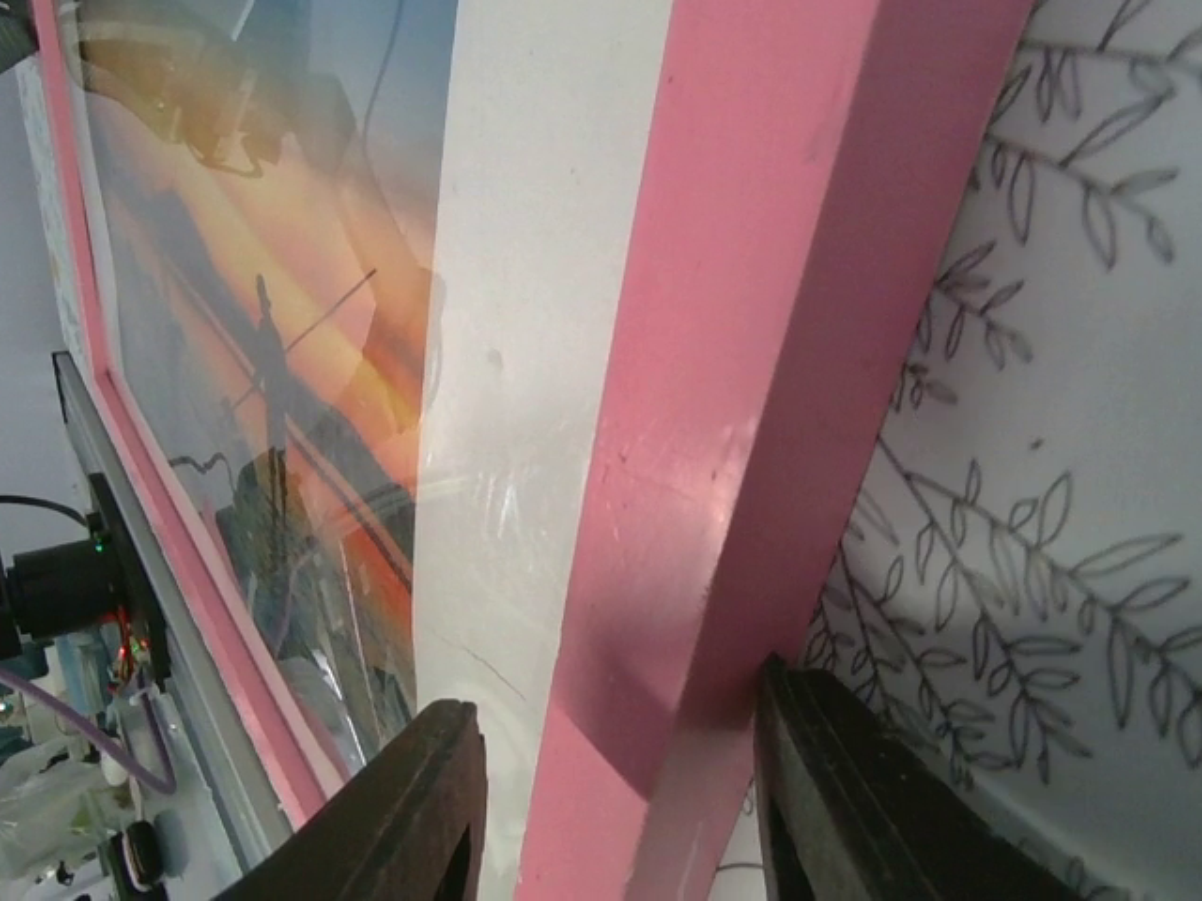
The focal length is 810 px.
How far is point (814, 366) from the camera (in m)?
0.070
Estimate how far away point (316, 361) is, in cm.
19.0
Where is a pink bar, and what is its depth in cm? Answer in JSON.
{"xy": [827, 94], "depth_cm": 5.9}
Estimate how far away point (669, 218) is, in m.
0.073
